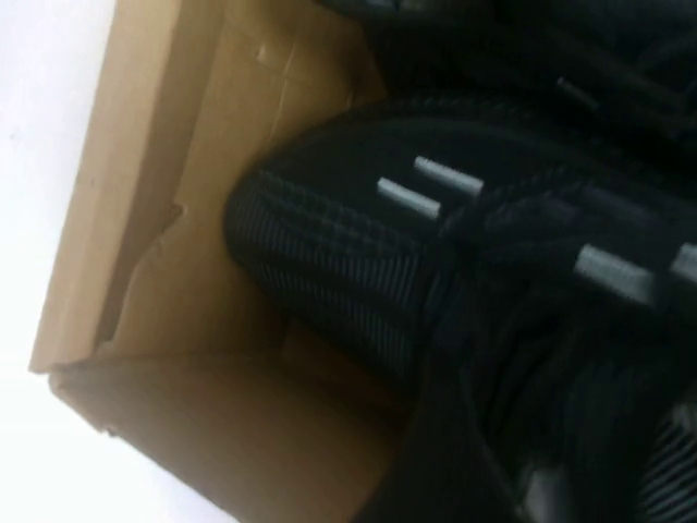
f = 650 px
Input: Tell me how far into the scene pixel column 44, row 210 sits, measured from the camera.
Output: 43.7 centimetres
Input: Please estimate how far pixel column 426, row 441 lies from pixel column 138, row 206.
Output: 15.3 centimetres
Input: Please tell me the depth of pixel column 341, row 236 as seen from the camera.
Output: 21.2 centimetres
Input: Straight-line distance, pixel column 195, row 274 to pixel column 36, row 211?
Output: 25.0 centimetres
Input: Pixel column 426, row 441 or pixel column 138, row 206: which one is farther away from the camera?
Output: pixel column 138, row 206
